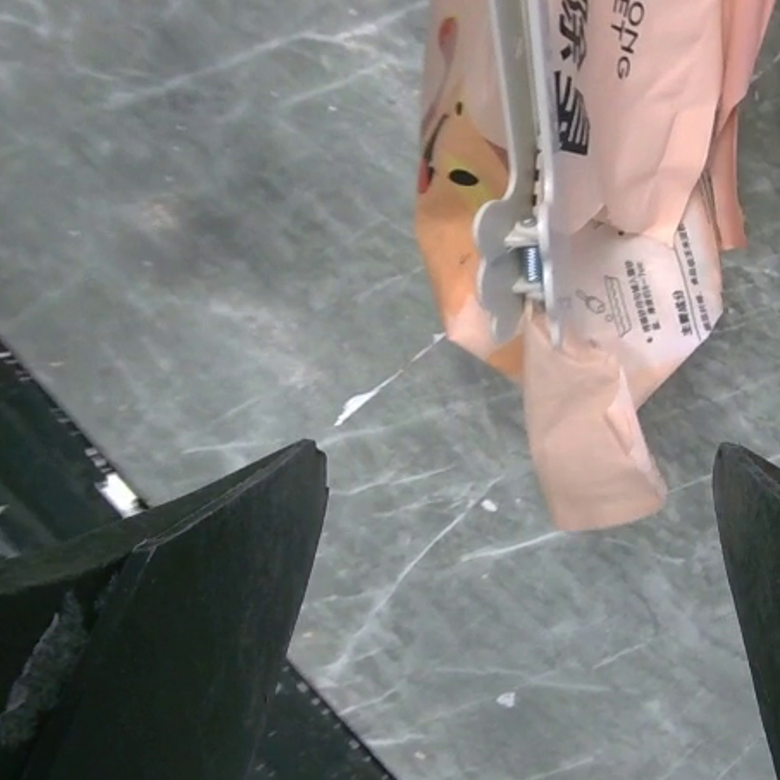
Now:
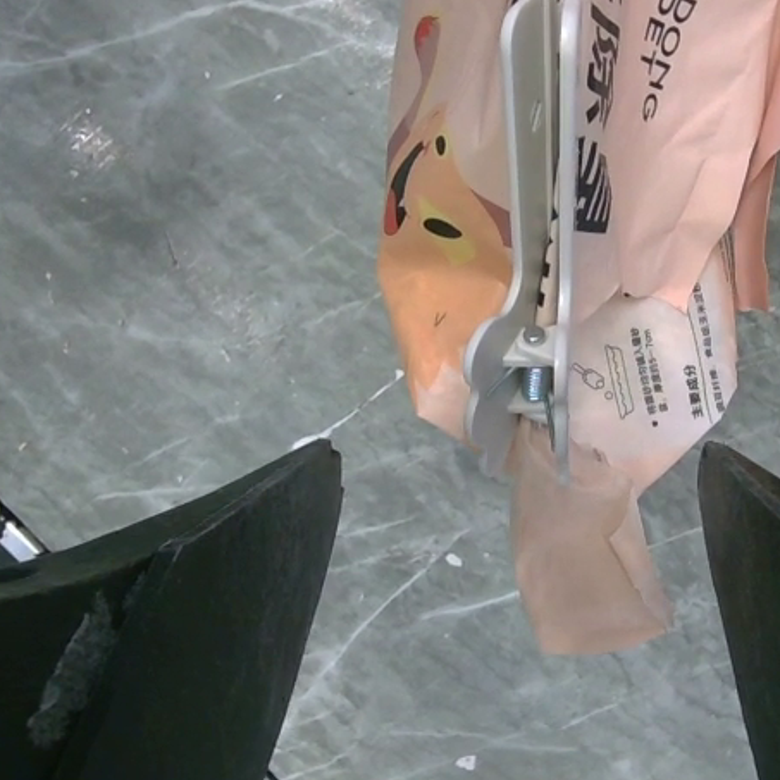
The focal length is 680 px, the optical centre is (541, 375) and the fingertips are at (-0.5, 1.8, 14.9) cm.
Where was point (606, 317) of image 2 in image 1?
[602, 250]
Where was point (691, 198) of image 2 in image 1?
[668, 147]
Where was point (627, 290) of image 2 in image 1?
[619, 226]
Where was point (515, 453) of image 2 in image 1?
[523, 338]
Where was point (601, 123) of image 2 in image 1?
[575, 64]
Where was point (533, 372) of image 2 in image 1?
[529, 254]
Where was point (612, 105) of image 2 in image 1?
[586, 56]
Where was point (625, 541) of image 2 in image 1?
[619, 413]
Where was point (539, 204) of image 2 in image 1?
[528, 124]
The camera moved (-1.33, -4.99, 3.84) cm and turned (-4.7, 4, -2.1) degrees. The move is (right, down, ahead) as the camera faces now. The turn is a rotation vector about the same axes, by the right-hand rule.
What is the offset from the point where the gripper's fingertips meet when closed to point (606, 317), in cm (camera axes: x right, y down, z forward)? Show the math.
In image 1: (602, 250)
Lens distortion: small
With the camera's turn undone = (602, 250) rotated by (4.7, -4, 2.1) degrees = (561, 193)
Disparity in y = 193 - 317 = -124 px
Pixels from centre = 193 - 375 = -182 px
Depth = (focal length * move down - pixels from centre * move ahead) / disparity = (680 * (-4.99) - (-182) * 3.84) / (-124) = (-3393.2 - (-698.88)) / (-124) = -2694.32 / (-124) = 21.7 cm
Right of the camera = (x - centre x) * depth / focal length = (606 - 541) * 21.7 / 680 = 2.1 cm
Down from the camera = (y - centre y) * depth / focal length = (317 - 375) * 21.7 / 680 = -1.9 cm
From the fingertips = (right, down, depth) - fingertips = (2.1, -1.9, 21.7) - (-0.5, 1.8, 14.9) = (2.6, -3.7, 6.8) cm
Between the fingers? no
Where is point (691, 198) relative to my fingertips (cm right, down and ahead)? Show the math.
In image 1: (668, 147)
Lens distortion: small
With the camera's turn undone = (668, 147) rotated by (4.7, -4, 2.1) degrees = (632, 90)
Disparity in y = 90 - 198 = -108 px
Pixels from centre = 90 - 375 = -285 px
Depth = (focal length * move down - pixels from centre * move ahead) / disparity = (680 * (-4.99) - (-285) * 3.84) / (-108) = (-3393.2 - (-1094.4)) / (-108) = -2298.8 / (-108) = 21.3 cm
Right of the camera = (x - centre x) * depth / focal length = (691 - 541) * 21.3 / 680 = 4.7 cm
Down from the camera = (y - centre y) * depth / focal length = (198 - 375) * 21.3 / 680 = -5.5 cm
From the fingertips = (right, down, depth) - fingertips = (4.7, -5.5, 21.3) - (-0.5, 1.8, 14.9) = (5.2, -7.3, 6.4) cm
Between the fingers? no
